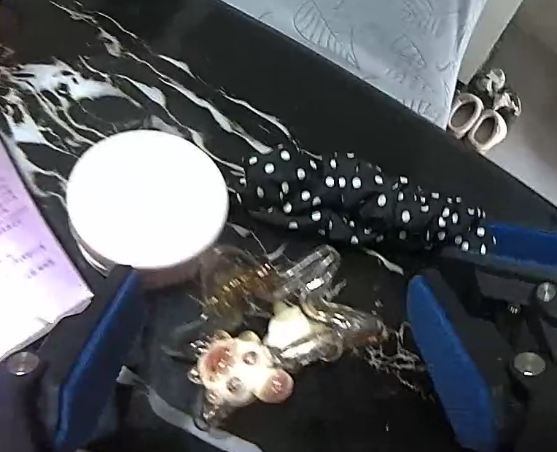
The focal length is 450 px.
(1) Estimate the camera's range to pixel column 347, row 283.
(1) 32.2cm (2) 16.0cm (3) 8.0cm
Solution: 2
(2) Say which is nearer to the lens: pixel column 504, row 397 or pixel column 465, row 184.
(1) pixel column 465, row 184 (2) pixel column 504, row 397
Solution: 2
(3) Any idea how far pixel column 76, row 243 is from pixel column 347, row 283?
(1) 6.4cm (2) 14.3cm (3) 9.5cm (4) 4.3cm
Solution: 3
